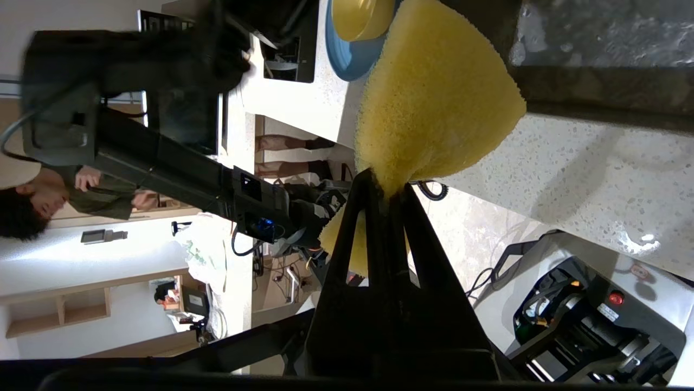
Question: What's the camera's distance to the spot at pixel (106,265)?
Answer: The depth is 3.12 metres.

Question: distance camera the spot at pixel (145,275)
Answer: Looks like 3.32 metres.

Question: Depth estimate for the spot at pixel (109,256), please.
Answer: The depth is 3.12 metres.

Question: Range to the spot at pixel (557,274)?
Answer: The depth is 0.93 metres.

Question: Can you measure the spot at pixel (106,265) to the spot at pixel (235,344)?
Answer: ~3.54 metres

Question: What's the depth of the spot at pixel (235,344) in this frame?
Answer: Roughly 0.29 metres from the viewpoint.

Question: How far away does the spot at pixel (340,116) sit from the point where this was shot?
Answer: 0.65 metres, roughly.

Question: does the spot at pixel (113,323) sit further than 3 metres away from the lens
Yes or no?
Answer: yes

